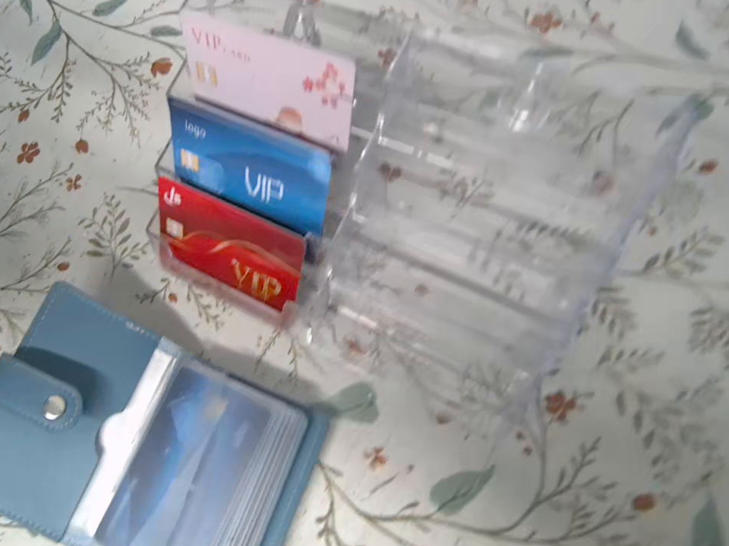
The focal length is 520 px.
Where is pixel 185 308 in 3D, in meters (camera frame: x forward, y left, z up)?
(0.276, 0.101, -0.019)

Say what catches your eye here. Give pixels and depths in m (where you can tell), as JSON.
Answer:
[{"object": "blue credit card", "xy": [193, 464], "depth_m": 0.215}, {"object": "clear acrylic box", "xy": [456, 194]}, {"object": "card holder", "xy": [43, 449], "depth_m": 0.211}, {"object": "blue VIP card", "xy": [249, 169], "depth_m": 0.242}]

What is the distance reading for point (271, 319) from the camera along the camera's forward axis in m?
0.27

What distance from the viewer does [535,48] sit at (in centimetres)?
34.6

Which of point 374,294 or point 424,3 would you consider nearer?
point 374,294

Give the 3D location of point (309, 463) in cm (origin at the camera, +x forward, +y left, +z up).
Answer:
(23.6, 2.7, -8.4)

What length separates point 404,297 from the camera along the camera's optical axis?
0.28 m

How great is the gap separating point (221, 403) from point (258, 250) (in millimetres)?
72

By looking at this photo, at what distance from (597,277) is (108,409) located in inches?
9.70

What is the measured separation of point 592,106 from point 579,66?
27 millimetres

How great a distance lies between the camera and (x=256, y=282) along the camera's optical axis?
26.2cm

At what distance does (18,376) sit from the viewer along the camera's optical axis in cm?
20.3

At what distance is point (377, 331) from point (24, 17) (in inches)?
13.79

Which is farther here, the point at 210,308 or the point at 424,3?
the point at 424,3

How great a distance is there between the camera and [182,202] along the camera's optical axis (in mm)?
255

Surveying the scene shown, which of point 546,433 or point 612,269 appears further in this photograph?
point 612,269

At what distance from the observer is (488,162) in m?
0.31

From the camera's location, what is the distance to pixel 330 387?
0.26 metres
